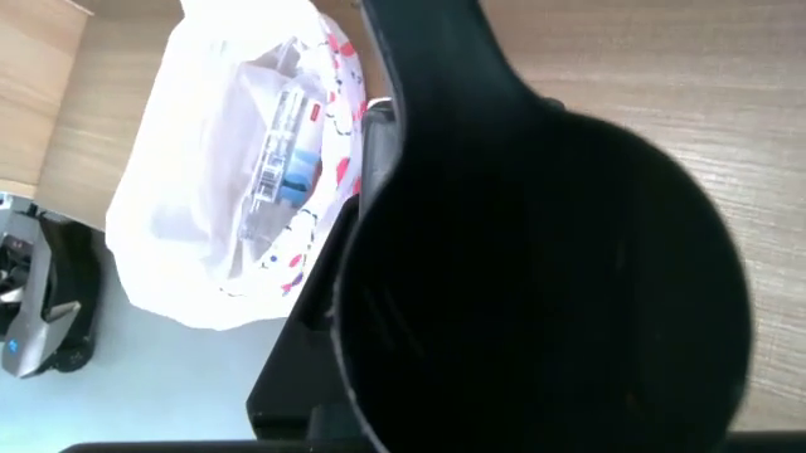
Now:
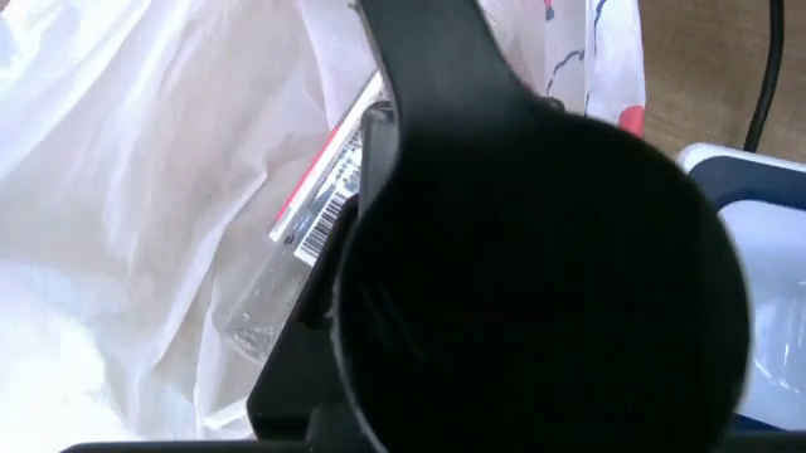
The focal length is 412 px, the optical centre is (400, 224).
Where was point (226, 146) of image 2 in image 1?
[238, 167]
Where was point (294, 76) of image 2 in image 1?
[257, 126]
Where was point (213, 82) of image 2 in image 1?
[225, 141]
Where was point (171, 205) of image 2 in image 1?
[222, 200]
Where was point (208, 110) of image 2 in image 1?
[226, 154]
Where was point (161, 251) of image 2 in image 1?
[222, 220]
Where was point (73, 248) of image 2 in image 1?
[189, 226]
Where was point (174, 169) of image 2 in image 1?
[219, 184]
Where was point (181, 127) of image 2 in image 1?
[218, 165]
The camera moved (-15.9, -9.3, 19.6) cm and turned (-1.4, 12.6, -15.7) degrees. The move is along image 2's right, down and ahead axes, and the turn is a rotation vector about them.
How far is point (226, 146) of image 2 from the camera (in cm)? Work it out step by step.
Same point in image 1: (238, 167)
Lens distortion: small
Without the rotation = (238, 167) rotated by (1.4, -12.6, 15.7) degrees = (148, 89)
Shift in x = 148 - 226 = -78 px
Pixels from centre = 148 - 400 = -252 px
Depth = (focal length * move right - pixels from centre * move ahead) / shift = (412 * (-15.9) - (-252) * 19.6) / (-78) = (-6550.8 - (-4939.2)) / (-78) = -1611.6 / (-78) = 20.7 cm
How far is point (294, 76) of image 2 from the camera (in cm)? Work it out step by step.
Same point in image 1: (257, 126)
Lens distortion: small
Without the rotation = (257, 126) rotated by (1.4, -12.6, 15.7) degrees = (184, 53)
Shift in x = 184 - 294 = -110 px
Pixels from centre = 184 - 400 = -216 px
Depth = (focal length * move right - pixels from centre * move ahead) / shift = (412 * (-15.9) - (-216) * 19.6) / (-110) = (-6550.8 - (-4233.6)) / (-110) = -2317.2 / (-110) = 21.1 cm
